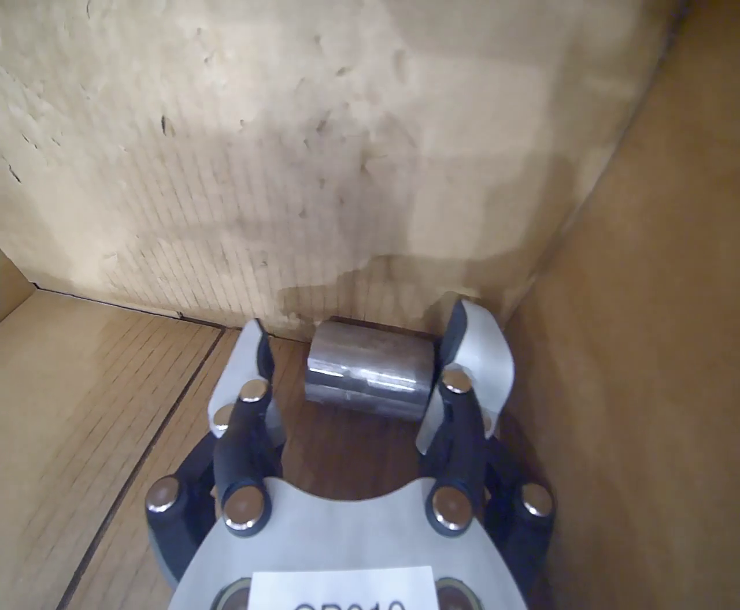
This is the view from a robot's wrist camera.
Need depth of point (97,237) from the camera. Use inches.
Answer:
5.8 inches
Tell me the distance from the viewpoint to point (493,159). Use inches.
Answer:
3.8 inches
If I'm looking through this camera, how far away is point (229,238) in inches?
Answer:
5.3 inches
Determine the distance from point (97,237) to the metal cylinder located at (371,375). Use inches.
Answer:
6.5 inches
